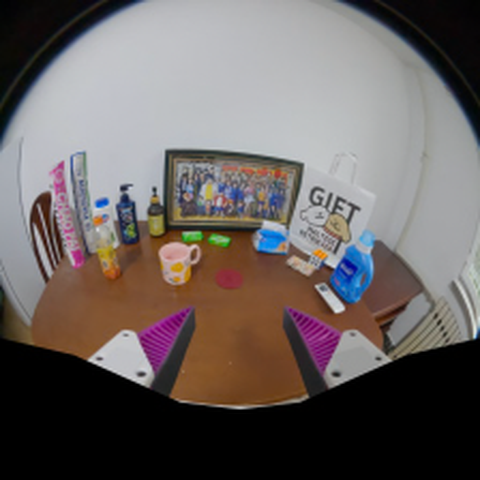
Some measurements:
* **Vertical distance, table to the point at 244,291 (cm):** 0.0
